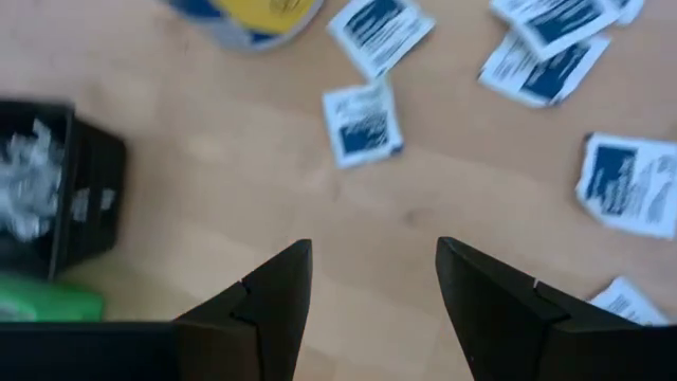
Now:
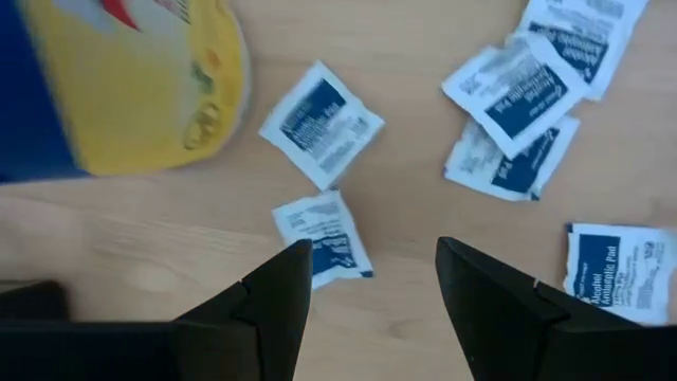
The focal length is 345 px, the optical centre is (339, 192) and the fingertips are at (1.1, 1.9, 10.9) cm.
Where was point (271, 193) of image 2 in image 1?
[324, 82]
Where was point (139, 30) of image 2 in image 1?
out of view
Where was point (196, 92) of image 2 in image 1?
out of view
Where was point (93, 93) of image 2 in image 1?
out of view
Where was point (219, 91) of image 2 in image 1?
out of view
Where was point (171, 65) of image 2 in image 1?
out of view
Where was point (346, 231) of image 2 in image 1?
[384, 112]
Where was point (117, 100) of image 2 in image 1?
out of view
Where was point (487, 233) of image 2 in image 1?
[510, 136]
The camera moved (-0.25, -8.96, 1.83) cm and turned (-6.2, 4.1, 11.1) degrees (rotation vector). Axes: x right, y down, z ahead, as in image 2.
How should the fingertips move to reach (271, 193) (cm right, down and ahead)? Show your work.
Same point in image 1: (324, 82)
Lens distortion: small
Corrected for the turn = (324, 82) rotated by (6.2, -4.1, -11.1) degrees = (272, 46)
Parallax in y = 46 - 193 = -147 px
Pixels from centre = 46 - 192 = -146 px
Depth = (focal length × move down - pixels from centre × move ahead) / parallax = (345 × (-8.96) - (-146) × 1.83) / (-147) = (-3091.2 - (-267.18)) / (-147) = -2824.02 / (-147) = 19.2 cm
Right of the camera = (x - centre x) × depth / focal length = (271 - 339) × 19.2 / 345 = -3.8 cm
Down from the camera = (y - centre y) × depth / focal length = (193 - 192) × 19.2 / 345 = 0.1 cm
Offset = (right, down, depth) - fingertips = (-3.8, 0.1, 19.2) - (1.1, 1.9, 10.9) = (-4.9, -1.8, 8.3) cm
If I closed now, would that point be between the fingertips? no
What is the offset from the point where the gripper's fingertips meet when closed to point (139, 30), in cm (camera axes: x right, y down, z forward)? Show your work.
Same point in image 1: out of view, so can't triangulate
Depth ≈ 10.2 cm
Right of the camera = (x - centre x) × depth / focal length = (139 - 339) × 10.2 / 345 = -5.9 cm
Down from the camera = (y - centre y) × depth / focal length = (30 - 192) × 10.2 / 345 = -4.8 cm
Offset = (right, down, depth) - fingertips = (-5.9, -4.8, 10.2) - (1.1, 1.9, 10.9) = (-7.0, -6.7, -0.7) cm
If I closed now, would that point be between the fingertips? no
